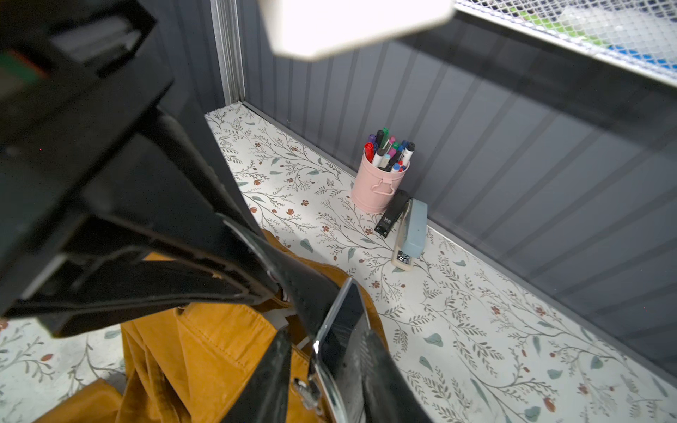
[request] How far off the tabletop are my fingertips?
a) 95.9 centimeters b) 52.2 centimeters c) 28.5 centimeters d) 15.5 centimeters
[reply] c
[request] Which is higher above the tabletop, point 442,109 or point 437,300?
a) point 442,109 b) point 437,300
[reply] a
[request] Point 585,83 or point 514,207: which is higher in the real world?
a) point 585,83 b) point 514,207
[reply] a
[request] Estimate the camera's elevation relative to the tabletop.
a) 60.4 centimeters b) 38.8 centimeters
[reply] b
